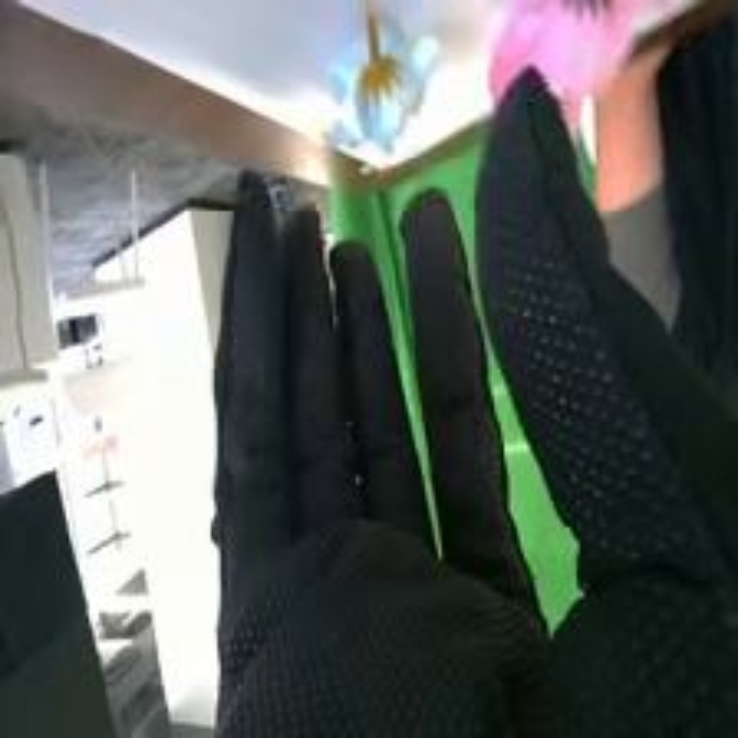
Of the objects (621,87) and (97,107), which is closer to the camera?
(97,107)

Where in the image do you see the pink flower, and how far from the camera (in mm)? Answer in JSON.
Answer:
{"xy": [561, 41], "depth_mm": 133}

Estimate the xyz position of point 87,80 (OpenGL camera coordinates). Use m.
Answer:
(-0.078, 0.044, -0.101)

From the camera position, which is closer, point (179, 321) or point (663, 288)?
point (663, 288)

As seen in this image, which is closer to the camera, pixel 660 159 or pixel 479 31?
pixel 479 31

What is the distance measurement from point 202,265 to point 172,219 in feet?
1.038

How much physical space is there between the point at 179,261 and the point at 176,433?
0.749m

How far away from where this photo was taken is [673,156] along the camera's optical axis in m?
0.555

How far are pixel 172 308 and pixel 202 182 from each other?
80.1 centimetres

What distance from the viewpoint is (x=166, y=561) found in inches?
118.63

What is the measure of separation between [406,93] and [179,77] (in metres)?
0.072

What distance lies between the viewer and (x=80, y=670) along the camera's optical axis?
2.202 feet

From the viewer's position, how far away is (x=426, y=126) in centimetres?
21.8

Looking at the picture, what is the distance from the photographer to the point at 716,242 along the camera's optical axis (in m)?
0.545

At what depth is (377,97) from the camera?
125 mm

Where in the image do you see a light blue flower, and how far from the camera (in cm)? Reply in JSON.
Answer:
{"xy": [383, 87], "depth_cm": 12.4}

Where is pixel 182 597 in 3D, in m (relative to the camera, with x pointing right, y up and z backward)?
(-1.540, -1.057, -3.001)

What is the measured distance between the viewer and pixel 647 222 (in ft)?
1.909

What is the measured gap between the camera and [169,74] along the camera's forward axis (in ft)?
0.360
